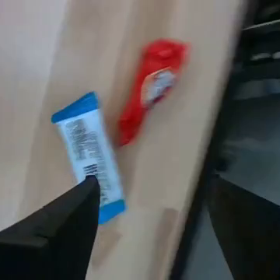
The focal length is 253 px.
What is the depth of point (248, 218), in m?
0.074
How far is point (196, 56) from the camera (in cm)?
21.3
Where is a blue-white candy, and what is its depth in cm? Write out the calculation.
Location: (88, 168)
Edges: (72, 103), (118, 213)
Apparent size = √((118 − 72)² + (213 − 103)²) = 119 px
Physical size ≈ 9.3 cm
Depth = focal length × physical size / apparent size = 253 × 9.3 / 119 = 19.8 cm
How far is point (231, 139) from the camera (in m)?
0.241
